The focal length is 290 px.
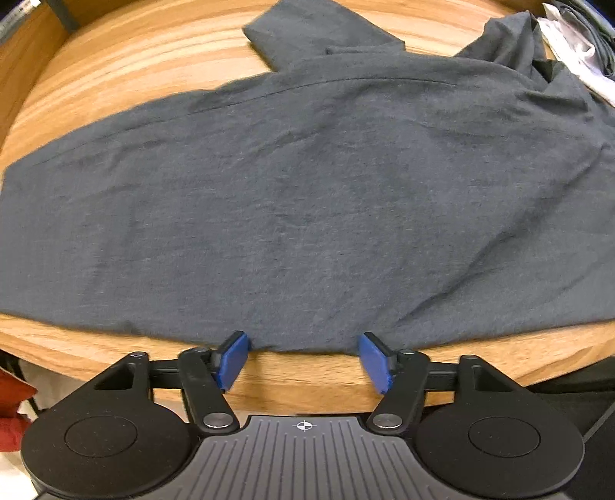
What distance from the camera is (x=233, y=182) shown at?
0.16 metres

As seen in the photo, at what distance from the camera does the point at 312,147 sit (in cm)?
16.4

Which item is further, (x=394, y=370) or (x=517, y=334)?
(x=517, y=334)

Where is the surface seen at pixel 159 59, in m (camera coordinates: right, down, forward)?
(-0.141, -0.196, 0.199)

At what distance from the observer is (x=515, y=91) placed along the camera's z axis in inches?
6.66

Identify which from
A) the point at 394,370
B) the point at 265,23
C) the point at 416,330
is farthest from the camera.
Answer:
the point at 265,23

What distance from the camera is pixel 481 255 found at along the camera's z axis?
0.14 meters

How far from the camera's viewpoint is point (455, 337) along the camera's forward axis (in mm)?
133

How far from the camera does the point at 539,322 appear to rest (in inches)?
5.33

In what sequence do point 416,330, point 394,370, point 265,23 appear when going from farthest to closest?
point 265,23
point 416,330
point 394,370

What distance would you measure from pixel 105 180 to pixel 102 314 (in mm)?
97

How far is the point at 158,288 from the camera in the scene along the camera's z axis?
5.92 inches

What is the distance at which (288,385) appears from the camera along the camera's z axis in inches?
5.67

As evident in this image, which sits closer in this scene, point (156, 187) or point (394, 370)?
point (394, 370)

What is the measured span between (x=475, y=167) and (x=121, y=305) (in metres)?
0.24

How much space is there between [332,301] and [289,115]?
12.0 cm

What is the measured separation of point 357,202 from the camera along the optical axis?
156 mm

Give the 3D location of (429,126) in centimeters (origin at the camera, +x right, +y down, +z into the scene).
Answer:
(8.5, -9.2, 16.7)

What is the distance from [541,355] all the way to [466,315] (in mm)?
76

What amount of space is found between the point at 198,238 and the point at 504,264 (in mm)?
184

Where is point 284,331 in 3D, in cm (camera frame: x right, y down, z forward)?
(-1.1, 3.6, 14.6)

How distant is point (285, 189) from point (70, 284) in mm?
164

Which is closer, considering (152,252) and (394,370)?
(394,370)
